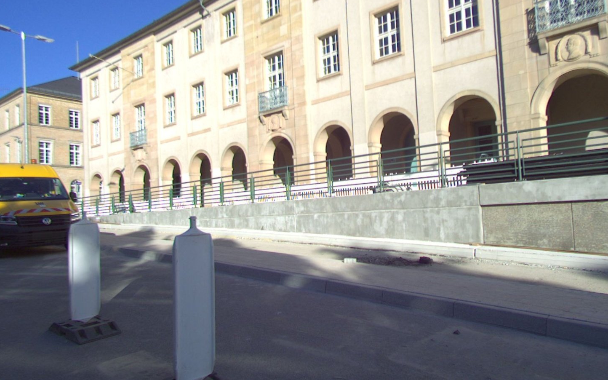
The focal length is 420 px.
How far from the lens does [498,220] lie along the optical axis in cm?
1001

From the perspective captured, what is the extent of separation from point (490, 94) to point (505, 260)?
7.89 meters

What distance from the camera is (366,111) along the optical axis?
18.8 meters

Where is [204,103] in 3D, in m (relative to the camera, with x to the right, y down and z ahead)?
(-6.35, -5.40, 27.23)

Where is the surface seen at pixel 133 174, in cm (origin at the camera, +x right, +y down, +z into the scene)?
(-1279, -115, 3244)

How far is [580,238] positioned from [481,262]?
6.98ft

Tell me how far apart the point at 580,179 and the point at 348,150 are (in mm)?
14790

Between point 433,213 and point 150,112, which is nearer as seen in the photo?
point 433,213

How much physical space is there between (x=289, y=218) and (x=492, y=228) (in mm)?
7076

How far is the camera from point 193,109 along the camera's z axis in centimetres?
2800

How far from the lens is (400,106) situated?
17.6 m

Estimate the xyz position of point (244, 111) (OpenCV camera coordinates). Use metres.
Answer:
(-3.41, -4.44, 24.48)

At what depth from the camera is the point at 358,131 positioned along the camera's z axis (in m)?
19.0

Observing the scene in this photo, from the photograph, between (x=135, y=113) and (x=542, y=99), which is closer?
(x=542, y=99)

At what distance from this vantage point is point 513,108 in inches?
562

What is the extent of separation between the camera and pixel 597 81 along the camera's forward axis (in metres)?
15.0

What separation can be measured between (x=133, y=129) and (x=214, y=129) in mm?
9627

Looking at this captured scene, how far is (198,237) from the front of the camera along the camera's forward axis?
1734cm

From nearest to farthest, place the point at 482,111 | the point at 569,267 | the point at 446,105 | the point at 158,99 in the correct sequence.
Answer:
1. the point at 569,267
2. the point at 446,105
3. the point at 482,111
4. the point at 158,99

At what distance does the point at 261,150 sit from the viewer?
76.7 feet

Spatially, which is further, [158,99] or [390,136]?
[158,99]

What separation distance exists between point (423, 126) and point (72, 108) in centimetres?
4536

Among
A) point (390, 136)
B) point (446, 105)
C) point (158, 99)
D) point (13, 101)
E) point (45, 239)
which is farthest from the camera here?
point (13, 101)
